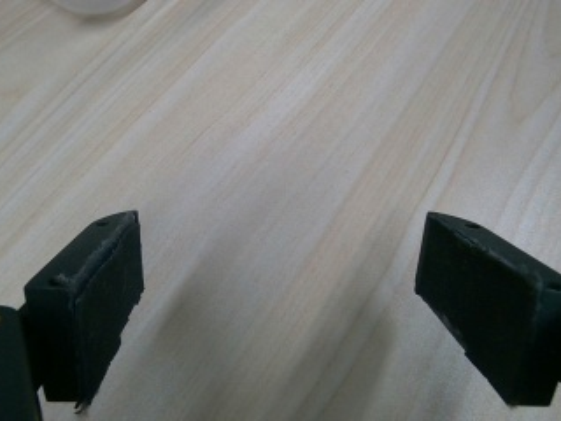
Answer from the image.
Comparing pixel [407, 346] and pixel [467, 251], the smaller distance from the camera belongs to pixel [467, 251].
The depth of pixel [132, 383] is 10.9 cm.
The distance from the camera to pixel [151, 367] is 11.1 cm.
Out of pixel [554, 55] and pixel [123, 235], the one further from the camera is pixel [554, 55].
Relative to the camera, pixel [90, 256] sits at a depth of 7.0 cm.
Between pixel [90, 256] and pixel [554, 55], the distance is 19.0 cm.
